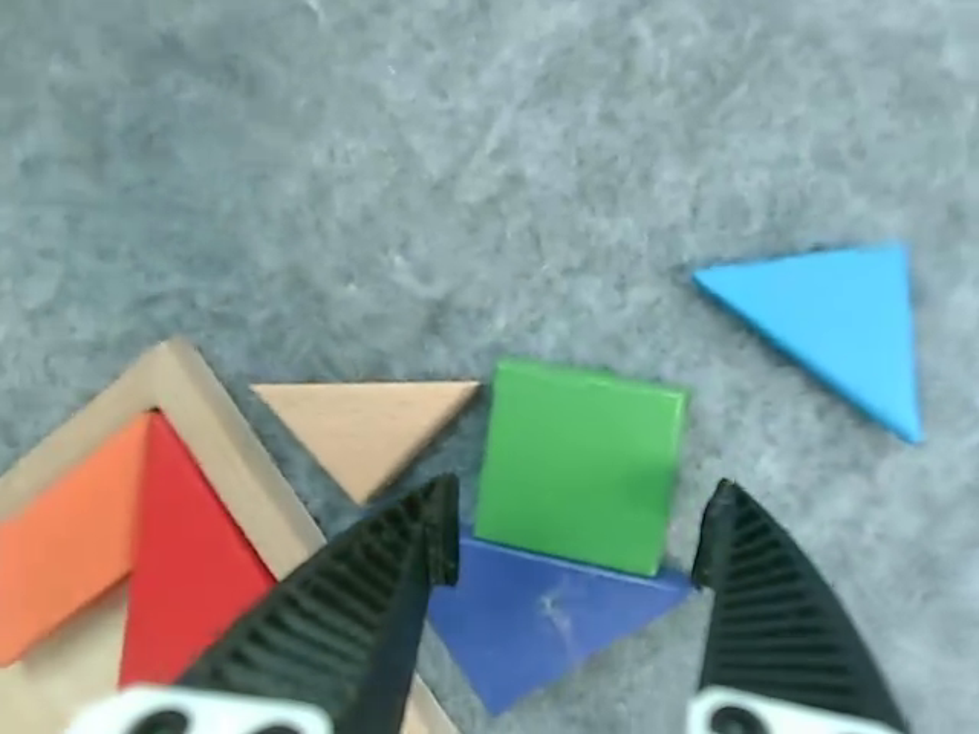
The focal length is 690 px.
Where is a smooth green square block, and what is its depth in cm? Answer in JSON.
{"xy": [583, 444], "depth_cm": 12.7}
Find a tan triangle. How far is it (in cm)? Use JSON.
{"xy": [364, 428], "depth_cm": 13.5}
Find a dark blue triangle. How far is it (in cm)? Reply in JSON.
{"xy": [525, 615], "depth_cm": 13.1}
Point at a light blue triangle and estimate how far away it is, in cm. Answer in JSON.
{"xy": [834, 306], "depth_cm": 11.8}
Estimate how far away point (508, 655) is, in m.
0.13
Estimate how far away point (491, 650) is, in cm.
13.3
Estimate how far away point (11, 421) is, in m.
0.16
